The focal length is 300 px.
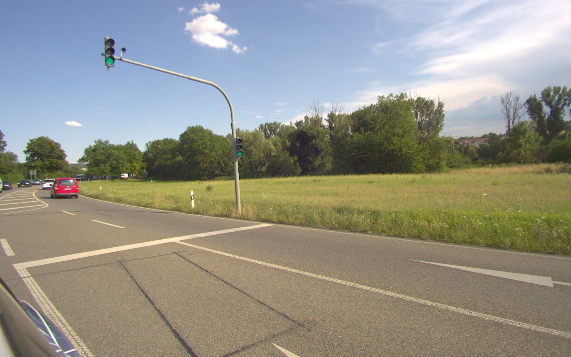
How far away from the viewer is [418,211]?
29.2ft

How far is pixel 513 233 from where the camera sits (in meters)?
6.64

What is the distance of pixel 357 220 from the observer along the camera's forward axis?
8854 millimetres

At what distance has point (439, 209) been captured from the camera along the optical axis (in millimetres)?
9080

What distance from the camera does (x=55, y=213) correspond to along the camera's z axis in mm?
14657

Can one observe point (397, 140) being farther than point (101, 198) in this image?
Yes

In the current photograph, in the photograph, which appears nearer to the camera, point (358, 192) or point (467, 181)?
point (358, 192)

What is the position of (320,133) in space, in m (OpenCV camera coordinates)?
(8.81, -9.64, 66.64)

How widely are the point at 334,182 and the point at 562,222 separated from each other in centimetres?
1511

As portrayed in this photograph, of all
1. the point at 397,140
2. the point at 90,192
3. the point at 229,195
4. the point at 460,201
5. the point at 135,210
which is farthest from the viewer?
the point at 397,140

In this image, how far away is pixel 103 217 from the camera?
504 inches

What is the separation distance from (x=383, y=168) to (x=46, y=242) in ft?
153

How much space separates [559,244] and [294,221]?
6.62m

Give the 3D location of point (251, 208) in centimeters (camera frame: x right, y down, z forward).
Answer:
(-126, 130, 1268)

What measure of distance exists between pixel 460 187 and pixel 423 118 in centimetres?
6321

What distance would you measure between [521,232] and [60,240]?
11.1 m

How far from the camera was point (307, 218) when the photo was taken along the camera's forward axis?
1012 cm

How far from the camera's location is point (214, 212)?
13476 millimetres

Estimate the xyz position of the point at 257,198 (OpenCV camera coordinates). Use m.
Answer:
(-1.20, 1.05, 15.08)

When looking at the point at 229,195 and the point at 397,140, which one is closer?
the point at 229,195

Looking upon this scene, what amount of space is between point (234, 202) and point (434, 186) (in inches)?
400

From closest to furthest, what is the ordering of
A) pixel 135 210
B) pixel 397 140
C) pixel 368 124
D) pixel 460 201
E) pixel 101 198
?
pixel 460 201
pixel 135 210
pixel 101 198
pixel 397 140
pixel 368 124

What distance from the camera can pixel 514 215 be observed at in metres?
7.40
